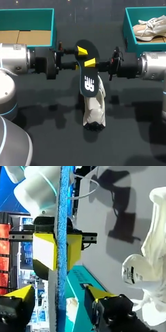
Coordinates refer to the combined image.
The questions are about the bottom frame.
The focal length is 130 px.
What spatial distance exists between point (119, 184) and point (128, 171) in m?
0.07

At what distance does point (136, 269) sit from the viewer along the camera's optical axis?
19.5 cm

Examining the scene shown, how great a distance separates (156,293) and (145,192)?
11.32 inches

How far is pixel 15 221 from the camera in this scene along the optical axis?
5789 mm

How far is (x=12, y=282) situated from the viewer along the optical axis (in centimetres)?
601.7

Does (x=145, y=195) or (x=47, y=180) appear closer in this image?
(x=47, y=180)

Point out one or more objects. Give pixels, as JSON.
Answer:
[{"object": "insole", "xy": [59, 325]}]

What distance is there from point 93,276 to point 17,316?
595 millimetres

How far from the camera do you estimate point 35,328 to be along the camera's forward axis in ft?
14.85

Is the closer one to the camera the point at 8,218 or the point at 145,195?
the point at 145,195

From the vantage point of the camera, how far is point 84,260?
77.6 cm

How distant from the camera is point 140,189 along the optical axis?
0.34 meters

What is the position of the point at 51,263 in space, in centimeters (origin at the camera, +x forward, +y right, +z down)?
(9.3, -2.4, 1.1)

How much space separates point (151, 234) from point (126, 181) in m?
0.28

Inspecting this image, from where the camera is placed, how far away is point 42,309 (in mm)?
5016

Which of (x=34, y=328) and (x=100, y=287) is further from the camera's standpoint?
(x=34, y=328)

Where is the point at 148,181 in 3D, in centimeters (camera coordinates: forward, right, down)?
(30.0, 20.4, -19.5)

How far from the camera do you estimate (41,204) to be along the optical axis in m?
0.30
